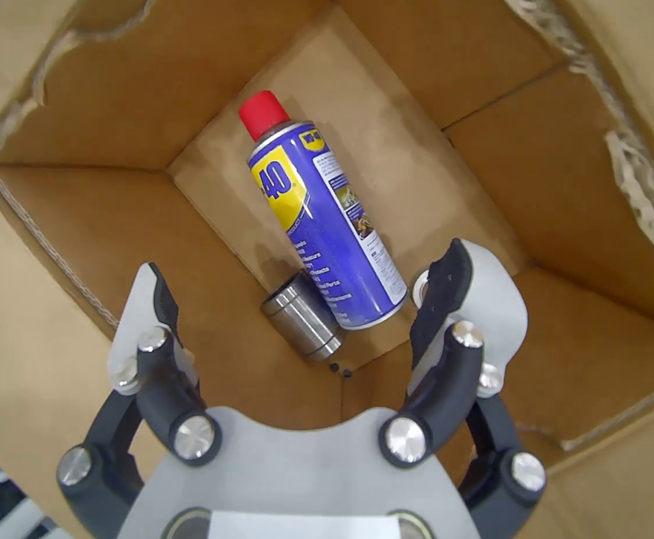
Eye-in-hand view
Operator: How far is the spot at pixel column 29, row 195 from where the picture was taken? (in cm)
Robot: Depth: 12.9 centimetres.
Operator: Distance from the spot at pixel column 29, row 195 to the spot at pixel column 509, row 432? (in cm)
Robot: They're about 23.0 centimetres apart.
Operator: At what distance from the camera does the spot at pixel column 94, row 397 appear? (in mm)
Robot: The depth is 137 millimetres.
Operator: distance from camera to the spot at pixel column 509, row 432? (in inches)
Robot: Estimated at 3.1 inches.
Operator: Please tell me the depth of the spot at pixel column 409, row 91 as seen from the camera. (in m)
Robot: The camera is 0.222 metres from the spot at pixel column 409, row 91.
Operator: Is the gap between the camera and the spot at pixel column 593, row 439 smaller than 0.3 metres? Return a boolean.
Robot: true
